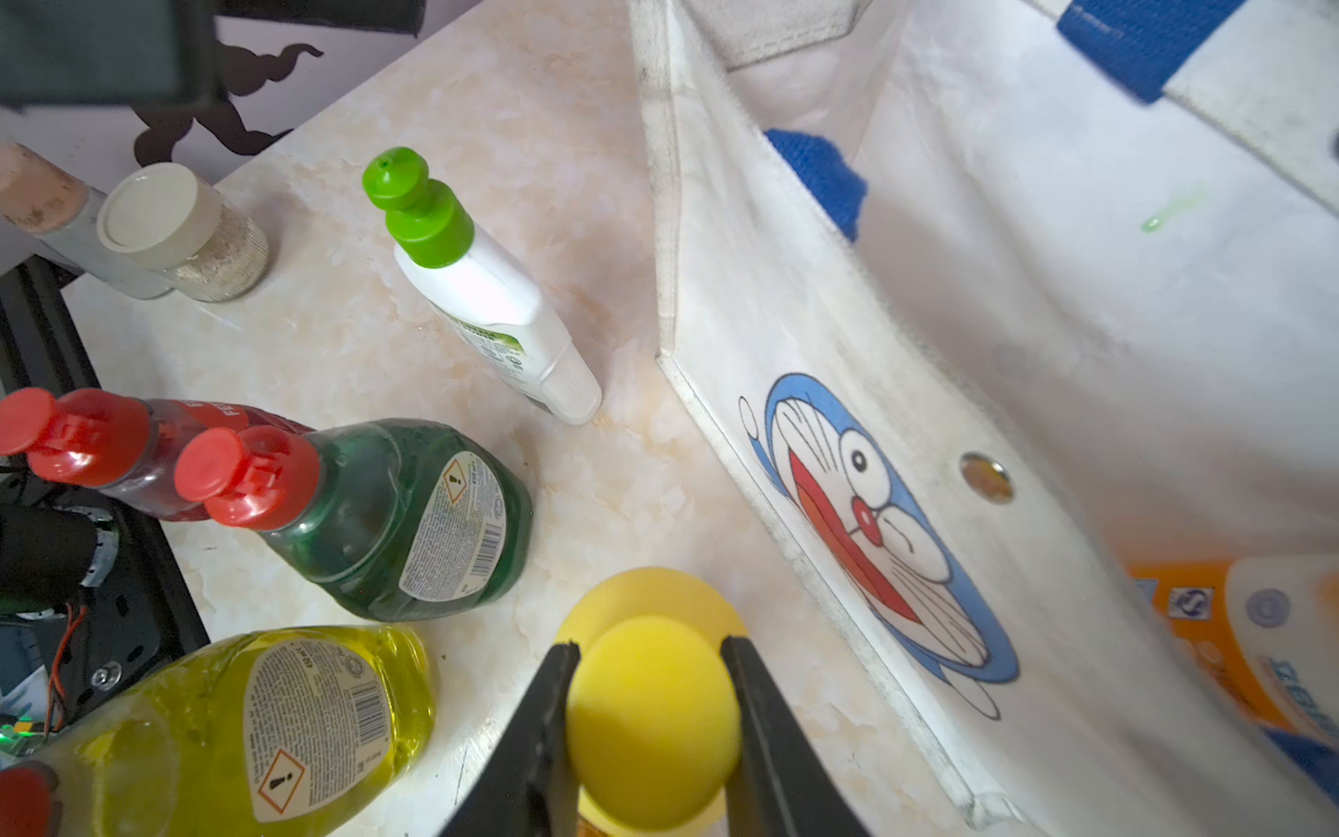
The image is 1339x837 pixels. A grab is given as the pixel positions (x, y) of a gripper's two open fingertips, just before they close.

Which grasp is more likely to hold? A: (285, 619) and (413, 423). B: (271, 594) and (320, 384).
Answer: B

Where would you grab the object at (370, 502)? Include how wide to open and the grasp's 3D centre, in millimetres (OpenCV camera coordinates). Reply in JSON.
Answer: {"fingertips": [[232, 585], [354, 393]], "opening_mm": 69, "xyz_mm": [-125, 27, 164]}

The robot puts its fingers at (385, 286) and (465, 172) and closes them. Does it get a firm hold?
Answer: Yes

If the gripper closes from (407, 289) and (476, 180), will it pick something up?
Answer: Yes

